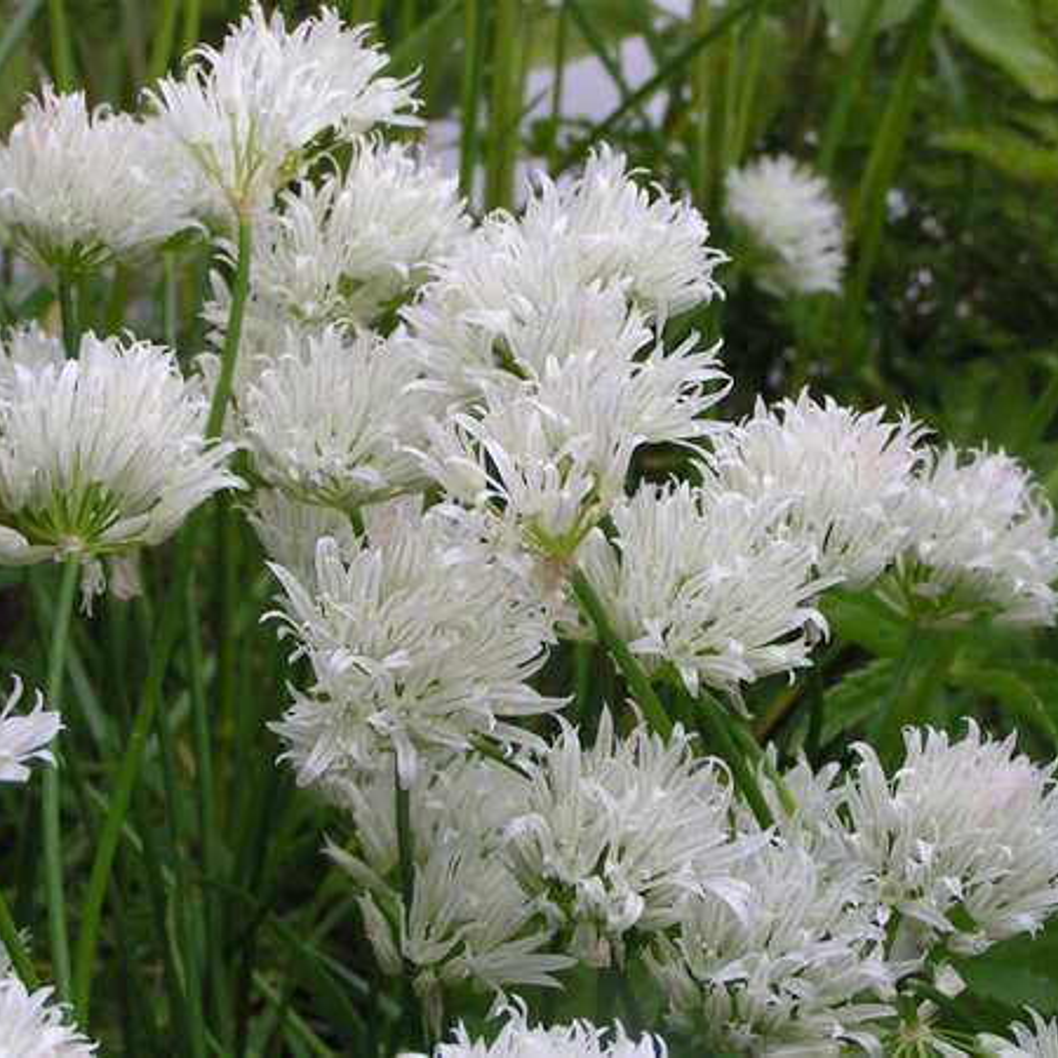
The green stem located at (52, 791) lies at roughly 38.9 cm from the camera.
